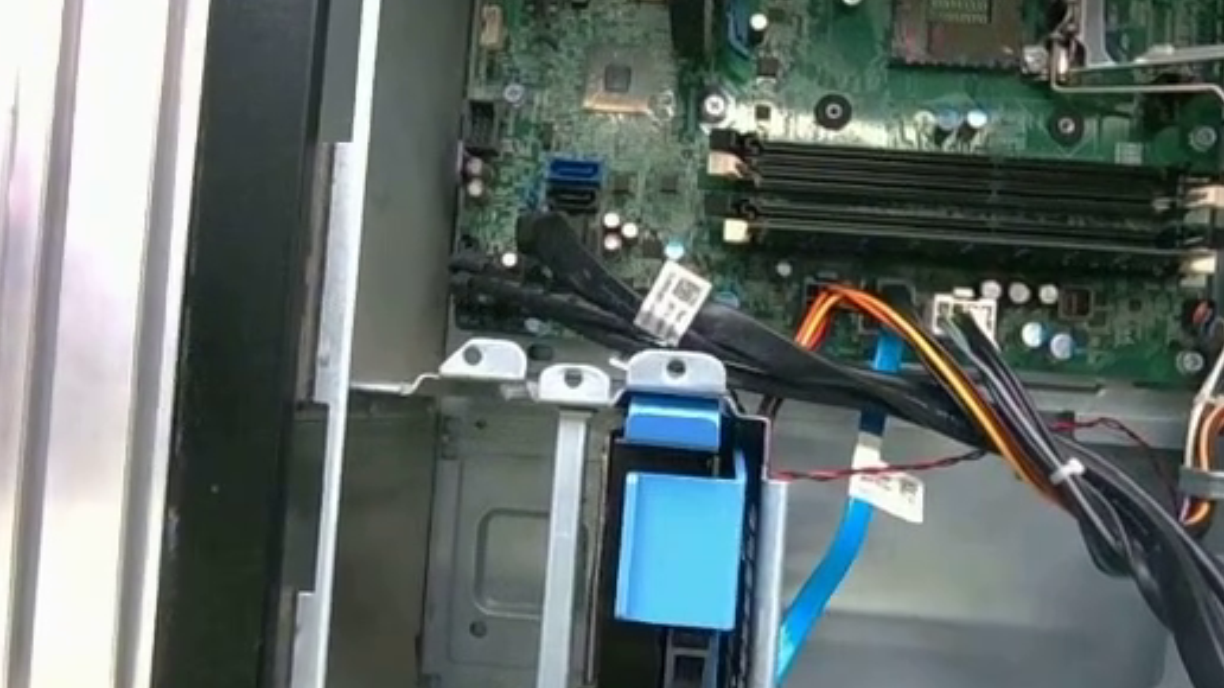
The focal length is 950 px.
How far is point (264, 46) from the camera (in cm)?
15.4
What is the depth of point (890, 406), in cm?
25.1
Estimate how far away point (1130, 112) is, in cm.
30.1
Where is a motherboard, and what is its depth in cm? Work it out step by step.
Pixel: (769, 55)
Endpoints: (473, 59), (1217, 95)
Apparent size = √((1217 - 473)² + (95 - 59)²) = 745 px
Actual size ≈ 24.0 cm
Depth = focal length · actual size / apparent size = 950 · 24.0 / 745 = 30.6 cm
